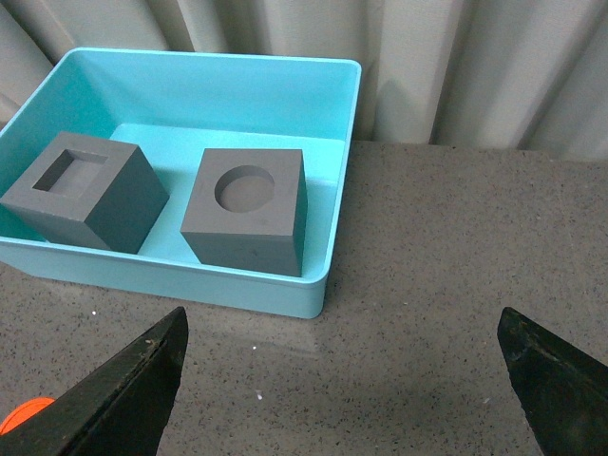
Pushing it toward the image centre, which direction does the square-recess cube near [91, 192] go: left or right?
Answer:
right
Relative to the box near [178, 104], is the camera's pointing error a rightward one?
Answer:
yes
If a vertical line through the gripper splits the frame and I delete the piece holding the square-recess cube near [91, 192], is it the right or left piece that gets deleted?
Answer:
left
